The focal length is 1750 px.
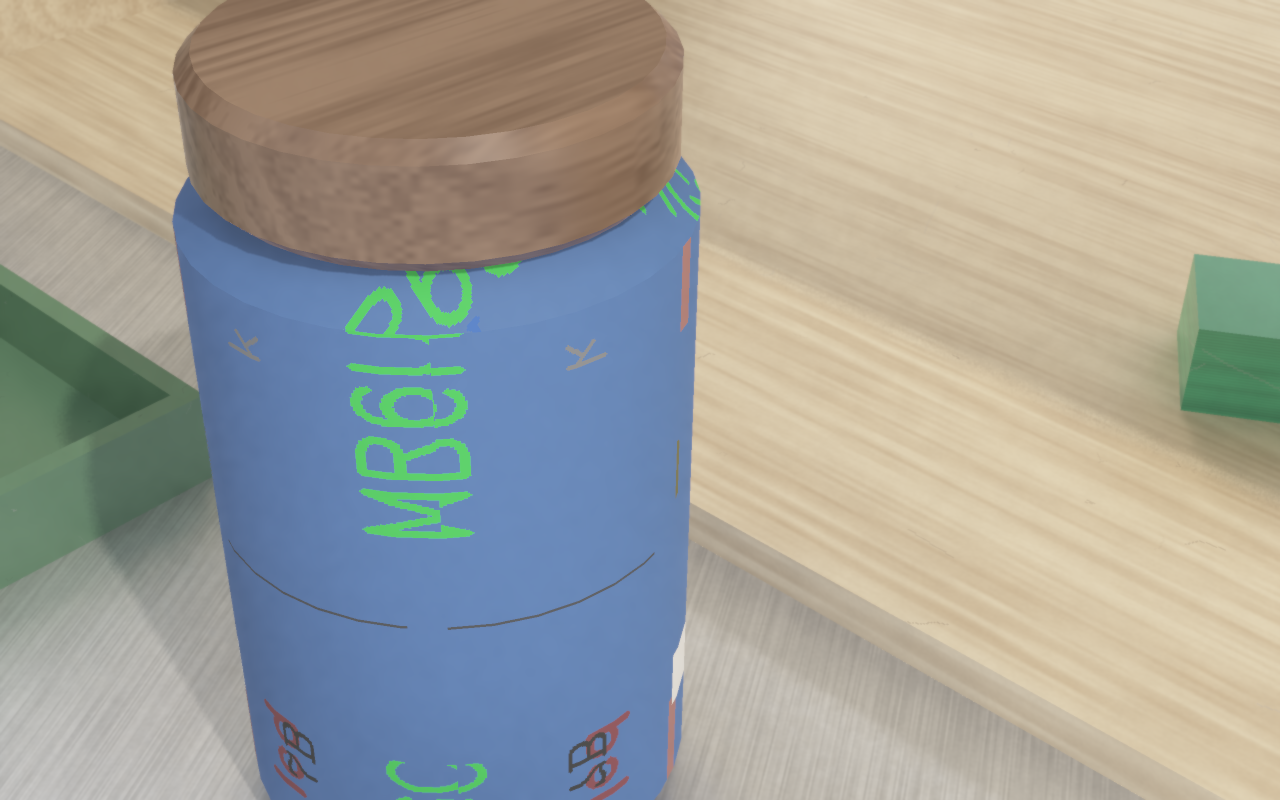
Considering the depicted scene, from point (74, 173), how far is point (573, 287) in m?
0.246

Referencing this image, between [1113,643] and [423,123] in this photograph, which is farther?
[1113,643]

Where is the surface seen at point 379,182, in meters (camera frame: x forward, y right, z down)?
(0.173, -0.026, -0.021)

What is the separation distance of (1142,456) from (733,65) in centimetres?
17.7

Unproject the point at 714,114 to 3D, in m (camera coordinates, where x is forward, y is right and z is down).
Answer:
(0.417, 0.018, -0.068)

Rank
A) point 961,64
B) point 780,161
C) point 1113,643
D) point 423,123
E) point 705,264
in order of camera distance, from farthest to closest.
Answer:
point 961,64 → point 780,161 → point 705,264 → point 1113,643 → point 423,123

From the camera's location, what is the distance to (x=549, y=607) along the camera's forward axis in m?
0.205

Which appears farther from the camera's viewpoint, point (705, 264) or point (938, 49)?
point (938, 49)

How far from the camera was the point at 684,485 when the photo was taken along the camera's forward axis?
219 millimetres

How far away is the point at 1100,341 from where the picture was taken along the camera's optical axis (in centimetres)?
33.6

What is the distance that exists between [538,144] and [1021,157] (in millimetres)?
248

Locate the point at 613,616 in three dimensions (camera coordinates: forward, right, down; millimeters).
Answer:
(212, -3, 26)

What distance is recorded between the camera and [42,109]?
0.415m

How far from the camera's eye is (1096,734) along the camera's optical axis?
25.1 centimetres

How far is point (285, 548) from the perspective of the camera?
20.3 cm

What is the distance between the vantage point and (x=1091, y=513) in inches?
11.48

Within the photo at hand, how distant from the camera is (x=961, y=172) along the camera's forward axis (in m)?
0.394

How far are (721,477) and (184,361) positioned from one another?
112mm

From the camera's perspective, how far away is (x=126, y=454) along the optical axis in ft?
0.960

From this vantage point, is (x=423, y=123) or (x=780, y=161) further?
(x=780, y=161)

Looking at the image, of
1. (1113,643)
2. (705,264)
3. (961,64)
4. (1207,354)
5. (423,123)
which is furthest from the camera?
(961,64)
